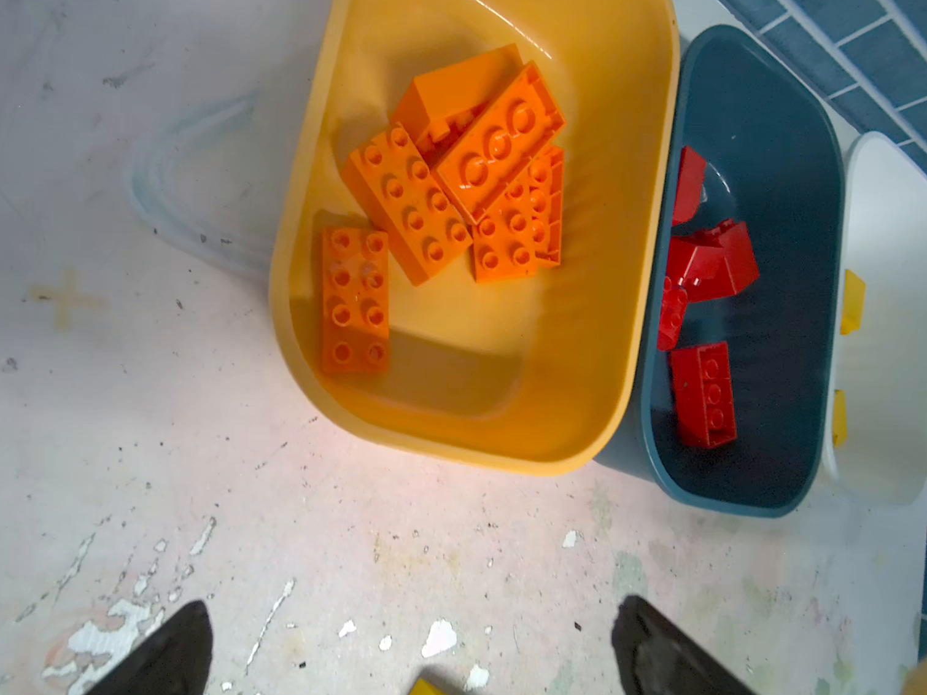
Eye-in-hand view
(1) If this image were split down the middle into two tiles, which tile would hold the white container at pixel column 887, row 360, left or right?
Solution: right
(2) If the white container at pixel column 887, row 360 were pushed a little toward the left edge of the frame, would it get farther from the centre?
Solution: no
